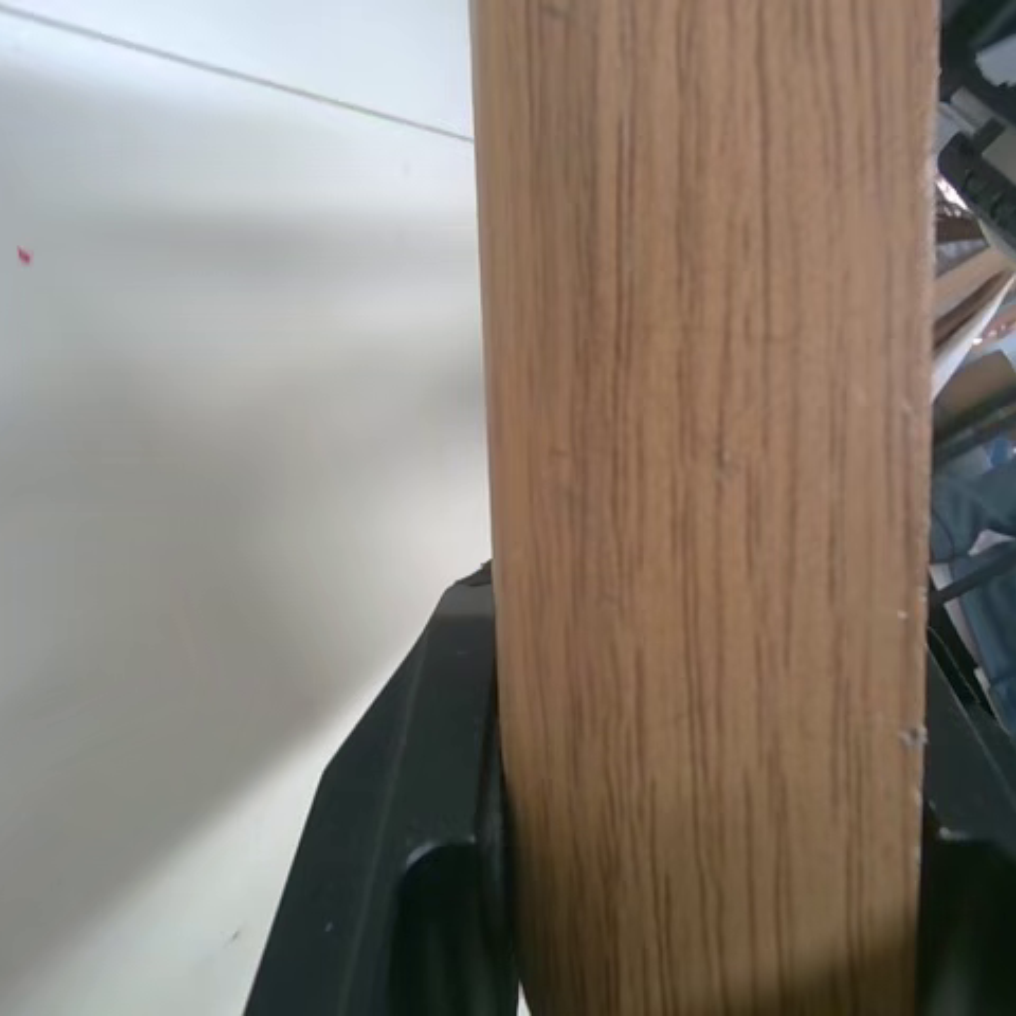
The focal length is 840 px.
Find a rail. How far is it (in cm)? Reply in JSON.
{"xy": [703, 511], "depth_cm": 5.9}
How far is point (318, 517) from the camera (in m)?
0.236
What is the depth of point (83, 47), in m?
0.251
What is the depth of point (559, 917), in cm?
6.3
